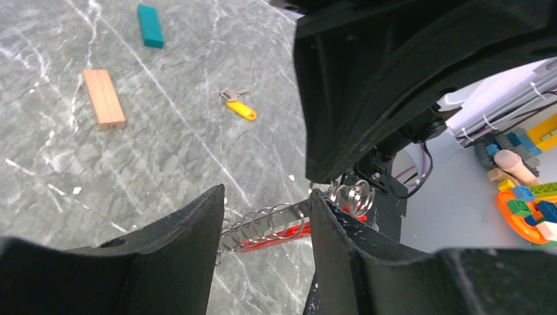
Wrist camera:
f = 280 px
From the camera's view, if the gripper moved a little leftward, would the space between it and the teal block at (148, 16) get larger or smaller? Format: JSON
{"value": "smaller"}

If the yellow-tagged key at (236, 105) and the teal block at (148, 16) were both pushed rightward across the camera's view, which of the teal block at (148, 16) or the yellow-tagged key at (236, 105) would be in the lead? Format: JSON
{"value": "the yellow-tagged key"}

